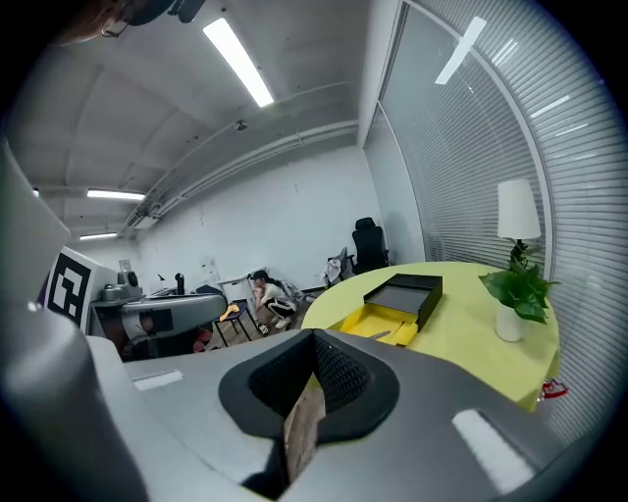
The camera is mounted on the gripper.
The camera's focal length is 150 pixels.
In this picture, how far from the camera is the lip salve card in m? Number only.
not in view
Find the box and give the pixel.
391,306
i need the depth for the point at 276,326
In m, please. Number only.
1.80
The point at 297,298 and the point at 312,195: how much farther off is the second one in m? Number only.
0.69
